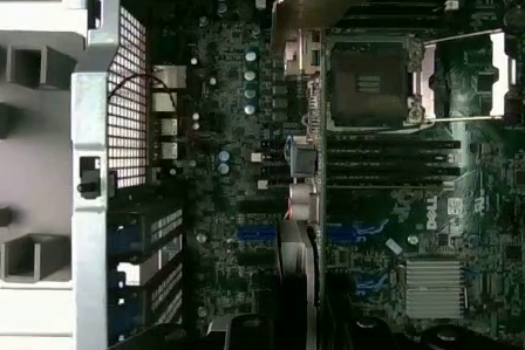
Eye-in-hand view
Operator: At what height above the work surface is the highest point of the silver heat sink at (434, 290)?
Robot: Its top is 0.021 m up.
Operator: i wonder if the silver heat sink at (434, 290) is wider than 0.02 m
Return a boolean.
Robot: True
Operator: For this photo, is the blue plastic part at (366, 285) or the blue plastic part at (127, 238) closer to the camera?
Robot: That would be the blue plastic part at (127, 238).
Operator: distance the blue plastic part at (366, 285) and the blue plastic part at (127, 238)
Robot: They're about 0.194 m apart.
